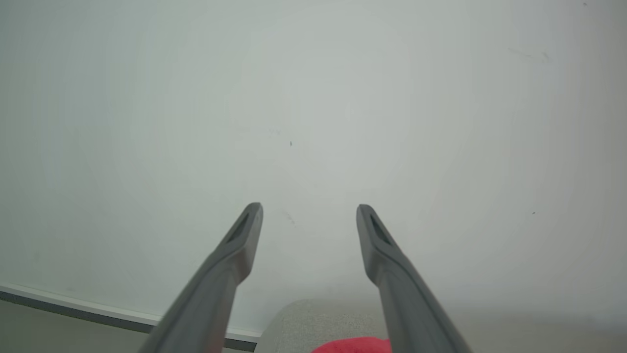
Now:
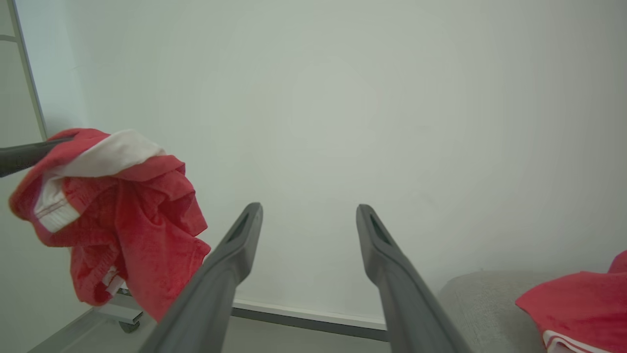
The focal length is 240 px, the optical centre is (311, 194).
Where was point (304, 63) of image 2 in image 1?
[184, 47]
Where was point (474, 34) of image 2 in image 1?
[372, 69]
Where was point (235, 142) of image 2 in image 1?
[90, 122]
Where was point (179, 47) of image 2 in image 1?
out of view
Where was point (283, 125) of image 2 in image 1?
[153, 115]
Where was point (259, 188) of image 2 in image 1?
[119, 183]
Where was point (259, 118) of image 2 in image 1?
[123, 99]
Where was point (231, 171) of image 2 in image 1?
[83, 157]
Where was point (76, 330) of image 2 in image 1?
out of view
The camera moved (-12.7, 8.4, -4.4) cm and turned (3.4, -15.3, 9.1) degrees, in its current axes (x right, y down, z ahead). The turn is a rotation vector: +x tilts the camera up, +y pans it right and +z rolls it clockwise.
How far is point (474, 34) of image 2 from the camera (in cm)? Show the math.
Match in image 1: (372, 69)
Lens distortion: too large to triangulate
Estimated depth ≈ 43.2 cm
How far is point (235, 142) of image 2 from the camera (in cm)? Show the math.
Match in image 1: (90, 122)
Lens distortion: too large to triangulate
Estimated depth ≈ 63.5 cm
